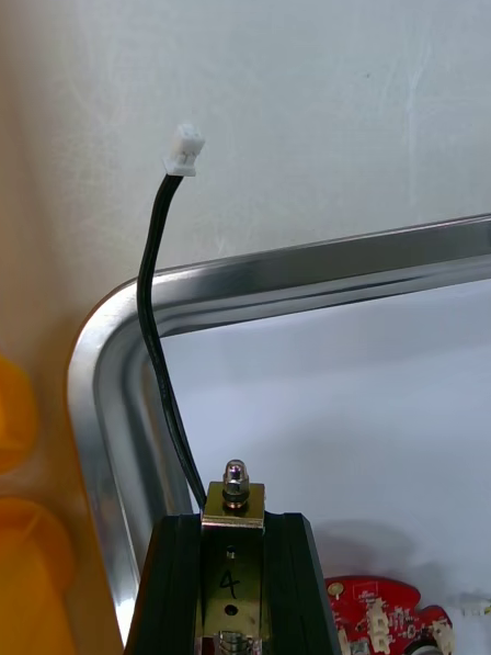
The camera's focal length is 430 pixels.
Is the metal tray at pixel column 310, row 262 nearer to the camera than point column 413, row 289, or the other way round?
The metal tray at pixel column 310, row 262 is closer to the camera.

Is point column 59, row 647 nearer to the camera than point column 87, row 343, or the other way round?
Point column 87, row 343 is closer to the camera.

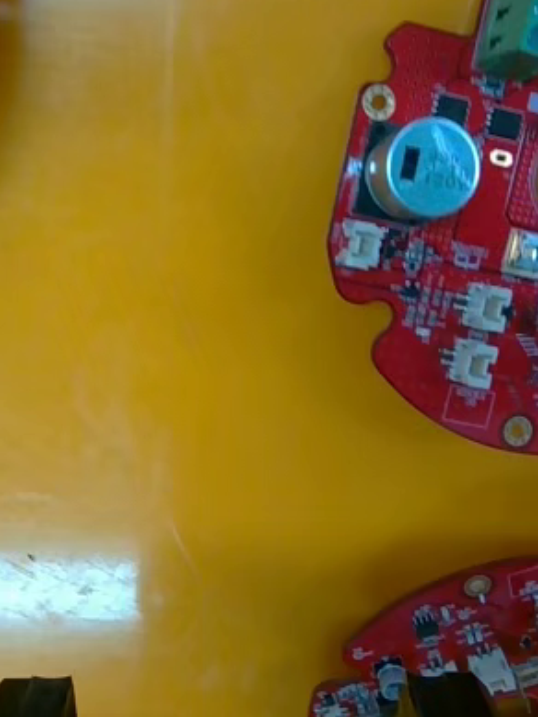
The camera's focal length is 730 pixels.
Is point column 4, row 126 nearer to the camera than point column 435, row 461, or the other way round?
Point column 4, row 126 is closer to the camera.

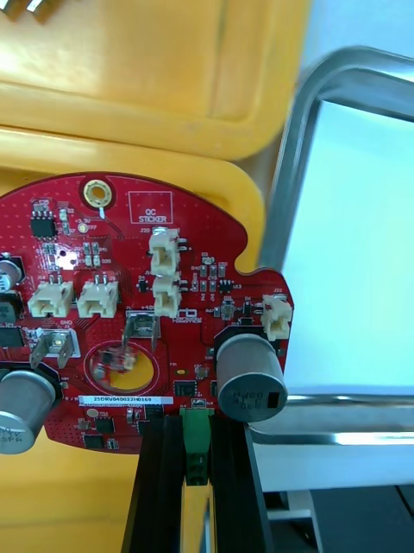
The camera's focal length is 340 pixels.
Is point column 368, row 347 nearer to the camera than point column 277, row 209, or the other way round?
Point column 277, row 209 is closer to the camera.

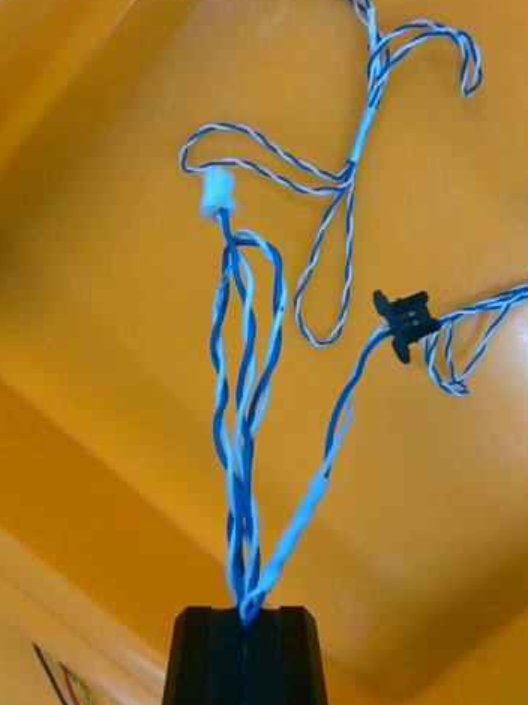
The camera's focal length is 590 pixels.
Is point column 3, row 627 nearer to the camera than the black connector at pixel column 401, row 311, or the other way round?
The black connector at pixel column 401, row 311 is closer to the camera.

